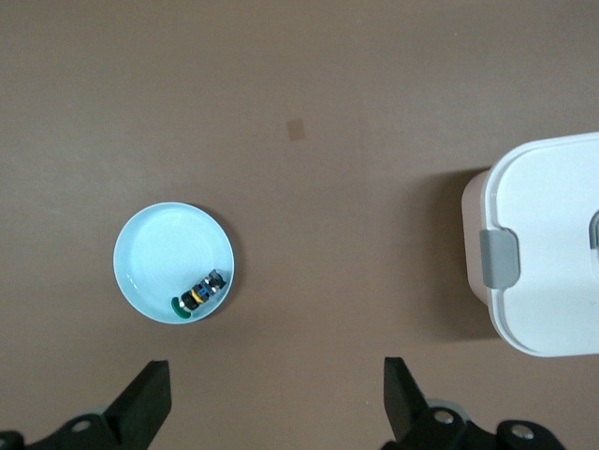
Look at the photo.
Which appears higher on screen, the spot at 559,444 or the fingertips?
the fingertips
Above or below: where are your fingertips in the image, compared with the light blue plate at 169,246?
below
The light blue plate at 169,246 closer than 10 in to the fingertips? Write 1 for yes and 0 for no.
0
